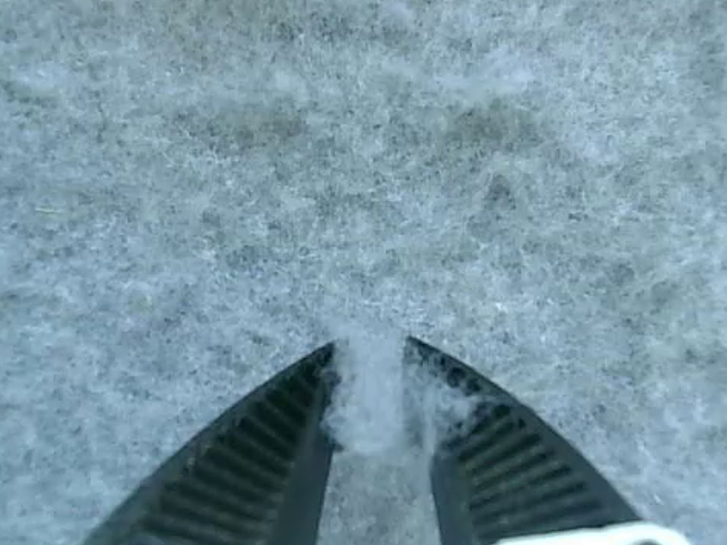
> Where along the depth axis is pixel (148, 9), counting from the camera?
I'd say 5.6 inches.
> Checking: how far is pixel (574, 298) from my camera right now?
It's 5.2 inches away.
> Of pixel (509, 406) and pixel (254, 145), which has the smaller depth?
The closer one is pixel (509, 406).
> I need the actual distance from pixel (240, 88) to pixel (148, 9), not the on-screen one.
Around 1.0 inches, point to point.
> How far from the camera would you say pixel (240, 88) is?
Its depth is about 5.5 inches.
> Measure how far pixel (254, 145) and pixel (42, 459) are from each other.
It comes to 2.9 inches.
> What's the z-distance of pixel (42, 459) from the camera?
Pixel (42, 459) sits about 5.5 inches away.
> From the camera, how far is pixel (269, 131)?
Roughly 5.5 inches.
